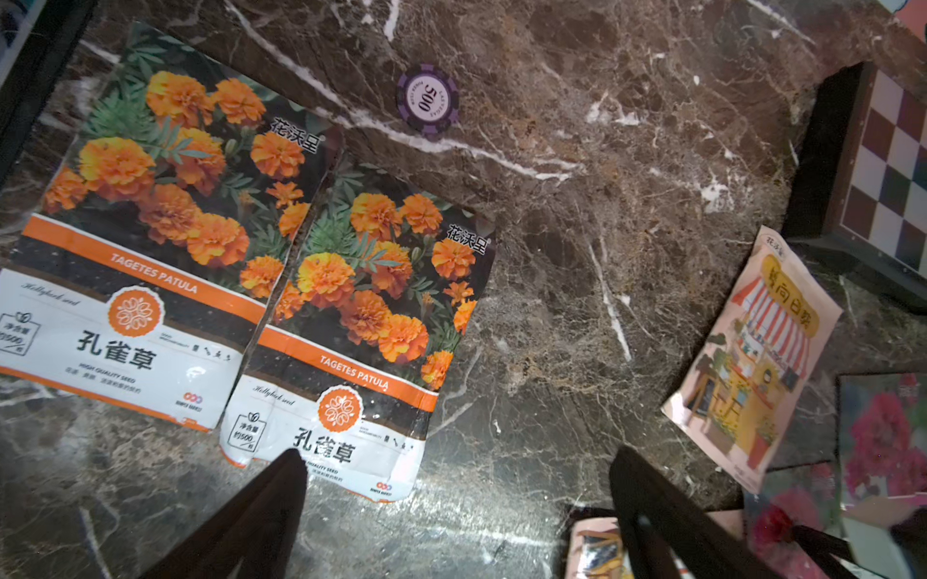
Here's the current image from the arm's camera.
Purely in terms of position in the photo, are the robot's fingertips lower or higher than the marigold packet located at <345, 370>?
lower

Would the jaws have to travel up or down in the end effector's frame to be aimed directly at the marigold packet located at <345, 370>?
down

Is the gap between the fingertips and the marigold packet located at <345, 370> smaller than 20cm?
yes

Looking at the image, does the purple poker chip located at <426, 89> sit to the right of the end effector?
no

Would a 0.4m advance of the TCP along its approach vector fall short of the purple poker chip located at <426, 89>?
no

